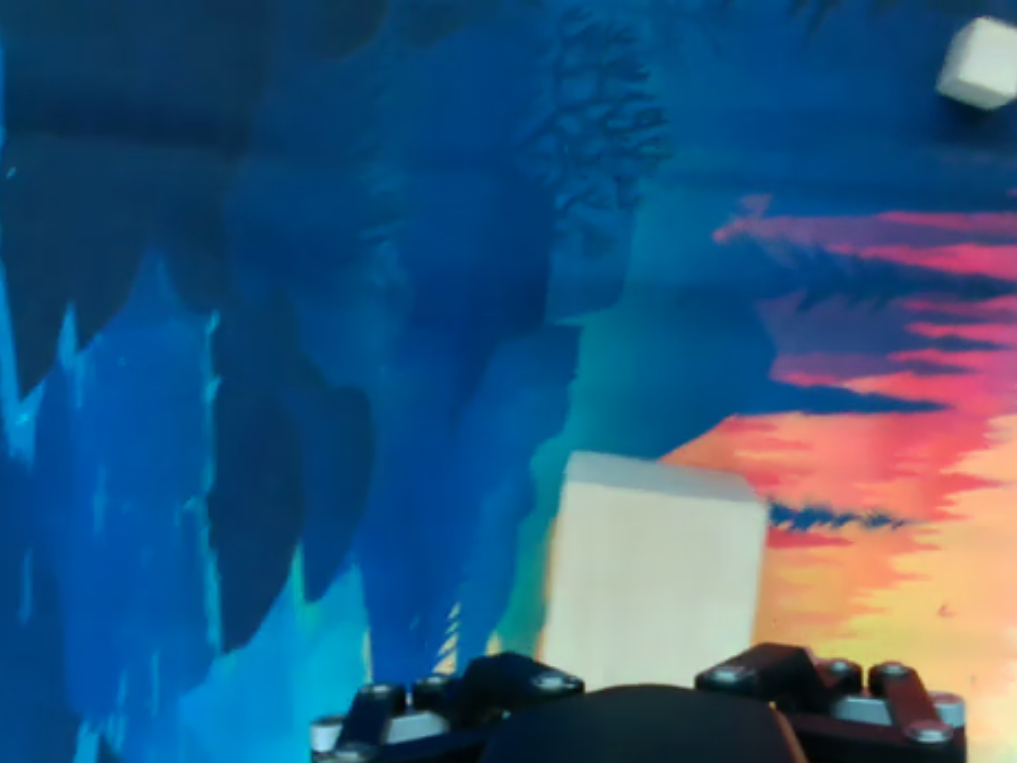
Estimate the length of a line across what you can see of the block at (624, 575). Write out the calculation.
Physical size ≈ 6.4 cm
Opposite edges: (548, 566), (759, 591)
Size in the image = √((759 - 548)² + (591 - 566)²) = 212 px
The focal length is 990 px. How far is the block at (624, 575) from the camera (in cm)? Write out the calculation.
Depth = focal length × physical size / size in the image = 990 × 6.4 / 212 = 29.9 cm
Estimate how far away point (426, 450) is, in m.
0.348
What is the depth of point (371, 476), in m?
0.349
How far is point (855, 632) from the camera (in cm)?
36.4
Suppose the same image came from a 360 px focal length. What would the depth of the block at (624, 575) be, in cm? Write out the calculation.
Depth = focal length × physical size / size in the image = 360 × 6.4 / 212 = 10.9 cm
